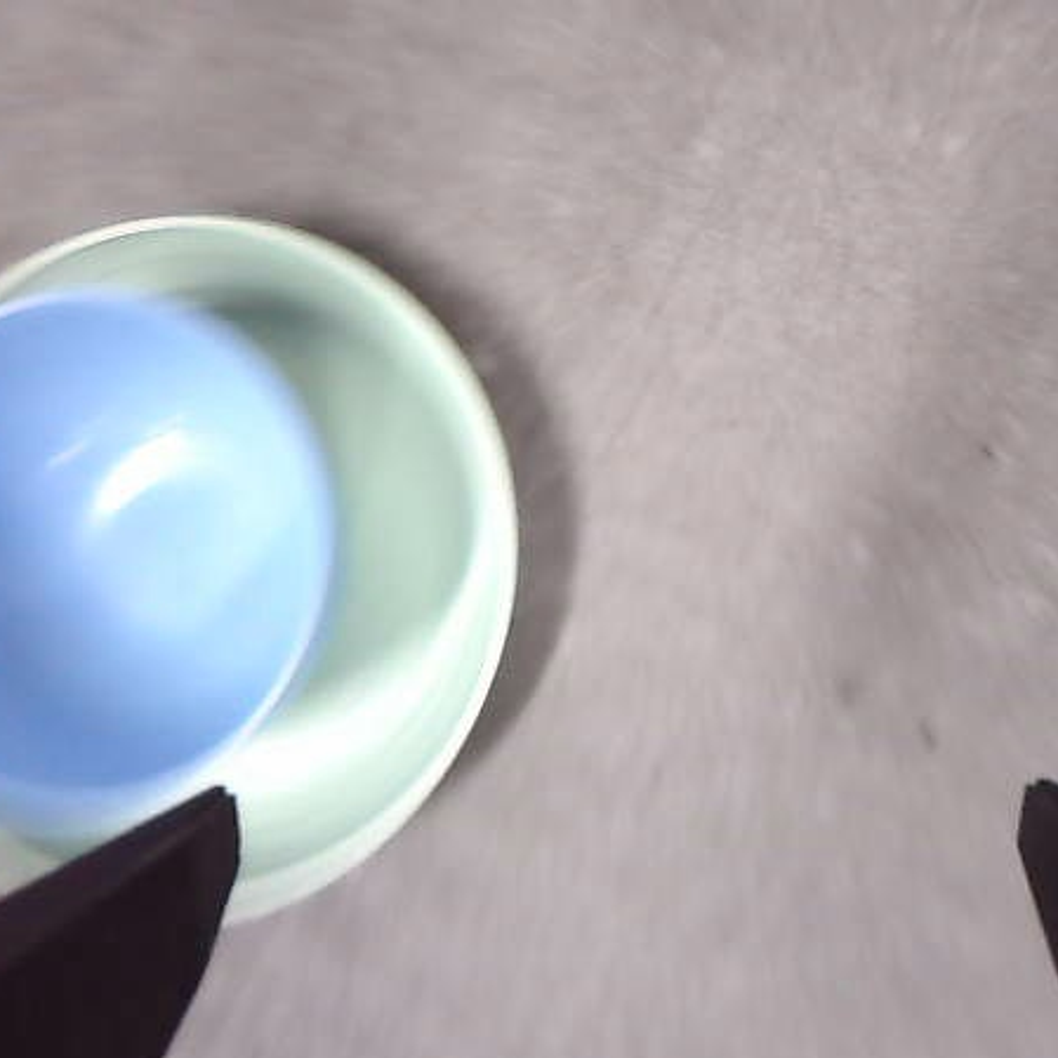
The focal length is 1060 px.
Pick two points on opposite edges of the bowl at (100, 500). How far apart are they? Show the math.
Real size ≈ 13.2 cm
Opposite edges: (96, 293), (96, 811)
Size in pixels = 811 - 293 = 518 px
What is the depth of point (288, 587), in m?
0.304
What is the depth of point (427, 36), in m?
0.328
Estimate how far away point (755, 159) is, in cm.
31.2
